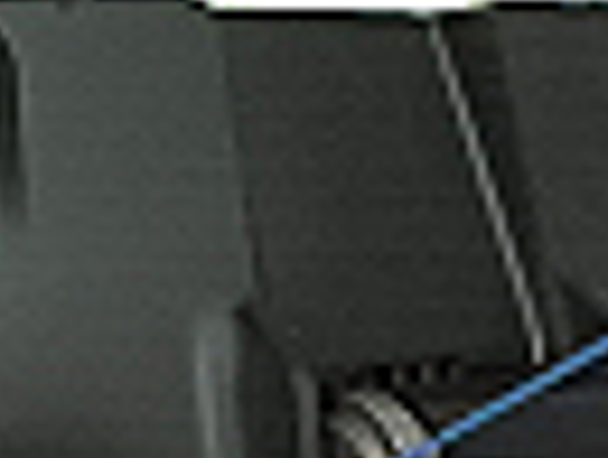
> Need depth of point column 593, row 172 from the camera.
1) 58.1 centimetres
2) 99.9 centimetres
1) 58.1 centimetres
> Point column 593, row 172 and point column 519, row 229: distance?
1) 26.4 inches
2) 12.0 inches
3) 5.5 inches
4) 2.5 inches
4) 2.5 inches
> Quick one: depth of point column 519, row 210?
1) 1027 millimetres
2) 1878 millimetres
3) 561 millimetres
3) 561 millimetres
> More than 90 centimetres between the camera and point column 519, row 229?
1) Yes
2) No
2) No
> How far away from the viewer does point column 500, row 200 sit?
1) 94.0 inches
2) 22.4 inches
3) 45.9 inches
2) 22.4 inches
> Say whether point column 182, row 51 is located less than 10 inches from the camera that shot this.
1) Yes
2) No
2) No
